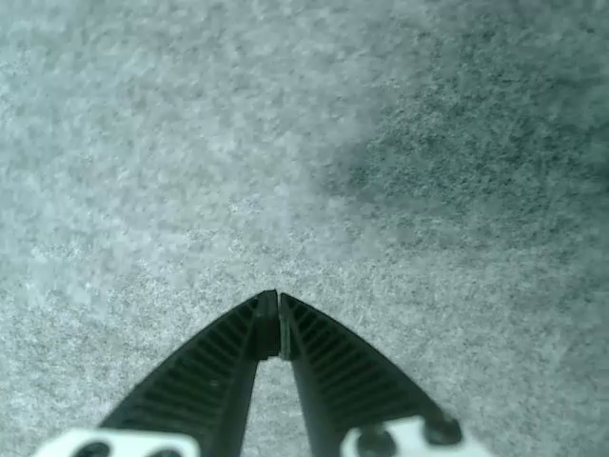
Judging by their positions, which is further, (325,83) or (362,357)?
(325,83)

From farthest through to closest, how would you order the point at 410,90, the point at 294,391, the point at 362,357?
the point at 294,391 > the point at 410,90 > the point at 362,357

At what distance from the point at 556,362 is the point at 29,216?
23.5cm

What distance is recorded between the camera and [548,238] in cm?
17.2

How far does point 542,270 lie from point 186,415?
15.2 cm

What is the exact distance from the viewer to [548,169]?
0.165 m

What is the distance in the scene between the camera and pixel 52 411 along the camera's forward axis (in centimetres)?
21.4

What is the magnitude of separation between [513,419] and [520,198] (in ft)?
0.329

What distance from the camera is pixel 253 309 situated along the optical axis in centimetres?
12.2

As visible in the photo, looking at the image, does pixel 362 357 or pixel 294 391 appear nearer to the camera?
pixel 362 357

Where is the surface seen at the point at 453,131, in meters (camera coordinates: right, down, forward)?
(0.057, -0.037, 0.163)

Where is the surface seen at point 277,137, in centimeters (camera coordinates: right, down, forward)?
(-1.0, -3.6, 16.9)

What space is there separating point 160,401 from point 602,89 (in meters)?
0.176

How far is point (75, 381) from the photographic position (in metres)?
0.208

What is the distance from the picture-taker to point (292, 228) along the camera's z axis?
179mm

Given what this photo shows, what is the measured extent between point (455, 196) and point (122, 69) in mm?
139

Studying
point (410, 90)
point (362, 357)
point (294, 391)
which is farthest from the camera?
point (294, 391)

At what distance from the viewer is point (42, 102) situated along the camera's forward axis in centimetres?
17.2

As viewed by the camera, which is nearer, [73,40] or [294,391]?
[73,40]

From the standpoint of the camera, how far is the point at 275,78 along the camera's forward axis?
0.163 metres

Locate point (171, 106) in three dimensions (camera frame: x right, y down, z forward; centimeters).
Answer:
(-5.1, -4.8, 16.9)

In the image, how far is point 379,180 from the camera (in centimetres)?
17.1
